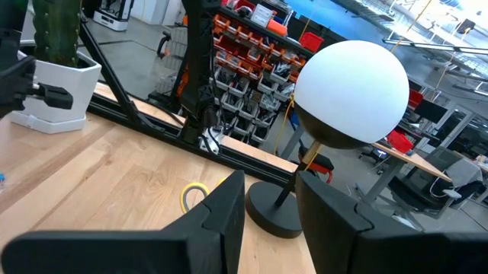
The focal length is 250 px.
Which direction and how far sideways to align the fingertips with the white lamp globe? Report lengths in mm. 162 mm to the right
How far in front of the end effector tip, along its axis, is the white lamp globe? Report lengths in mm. 305 mm
